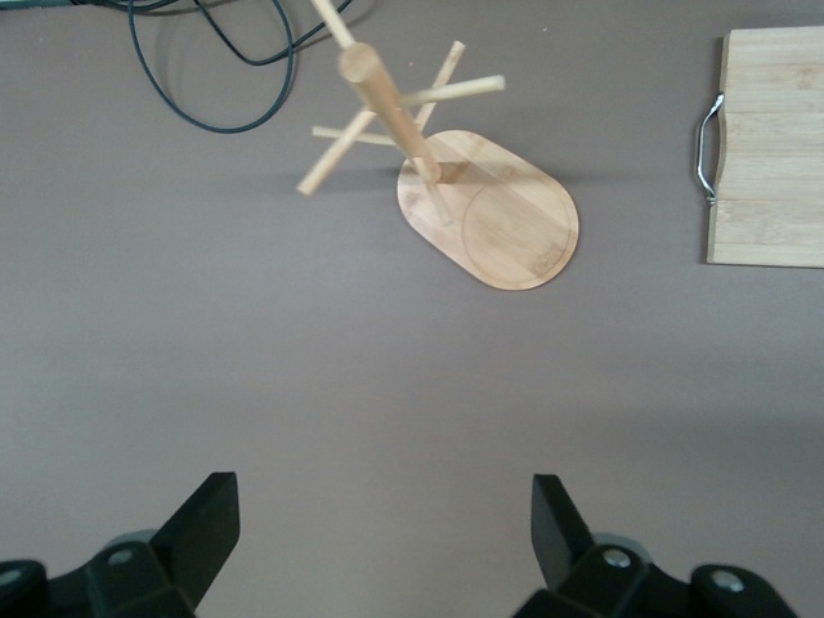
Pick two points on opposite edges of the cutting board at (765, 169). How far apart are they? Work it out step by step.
Real size ≈ 23.7 cm
Endpoints: (765, 30), (765, 264)
Apparent size = 264 − 30 = 234 px
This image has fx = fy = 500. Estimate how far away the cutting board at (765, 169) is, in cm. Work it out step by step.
Depth = focal length × real size ÷ apparent size = 500 × 23.7 ÷ 234 = 50.6 cm
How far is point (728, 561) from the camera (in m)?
0.543
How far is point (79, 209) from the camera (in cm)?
67.4
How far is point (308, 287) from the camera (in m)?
0.619
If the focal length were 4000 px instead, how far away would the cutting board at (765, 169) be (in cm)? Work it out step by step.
Depth = focal length × real size ÷ apparent size = 4000 × 23.7 ÷ 234 = 405.1 cm
